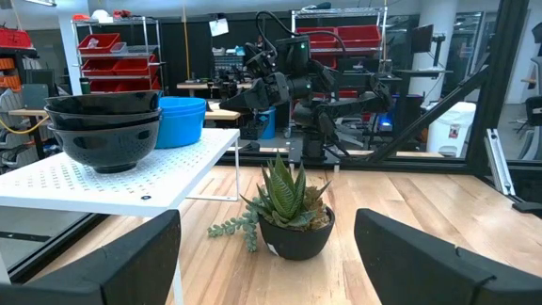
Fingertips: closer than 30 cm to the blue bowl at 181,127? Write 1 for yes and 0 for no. 0
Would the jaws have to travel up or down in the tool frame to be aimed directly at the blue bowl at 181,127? down
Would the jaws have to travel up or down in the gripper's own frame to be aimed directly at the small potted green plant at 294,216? down
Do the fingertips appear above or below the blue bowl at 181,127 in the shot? below
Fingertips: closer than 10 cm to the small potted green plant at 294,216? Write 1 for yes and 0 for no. 0
